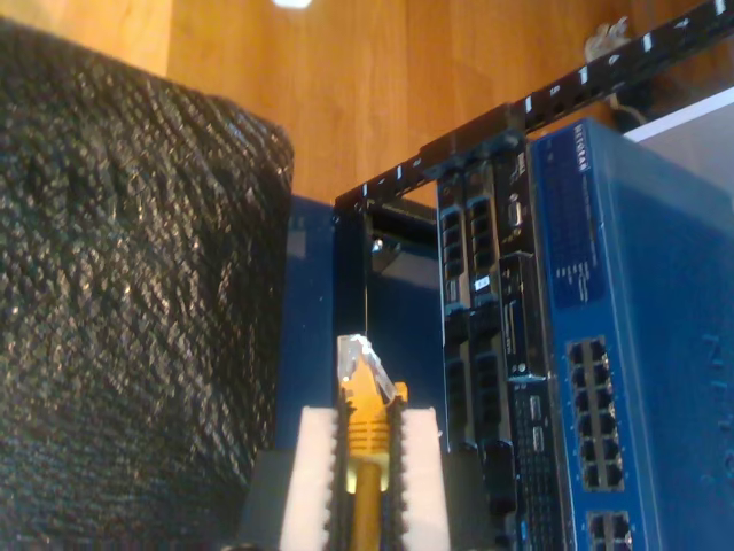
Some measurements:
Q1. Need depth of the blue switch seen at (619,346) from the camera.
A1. 40.8 centimetres

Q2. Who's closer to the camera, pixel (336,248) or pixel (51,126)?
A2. pixel (51,126)

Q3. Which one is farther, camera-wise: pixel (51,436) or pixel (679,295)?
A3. pixel (679,295)

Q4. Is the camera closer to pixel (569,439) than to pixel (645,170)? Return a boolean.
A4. true

